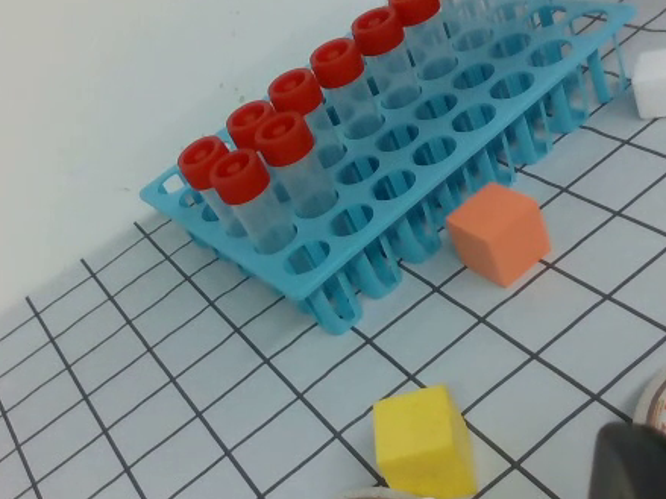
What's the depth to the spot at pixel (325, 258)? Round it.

~51 cm.

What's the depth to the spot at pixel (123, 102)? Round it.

~67 cm.

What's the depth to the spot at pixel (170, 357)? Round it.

~56 cm.

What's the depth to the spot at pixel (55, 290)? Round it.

~68 cm.

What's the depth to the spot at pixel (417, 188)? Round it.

~51 cm.

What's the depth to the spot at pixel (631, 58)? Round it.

~62 cm.

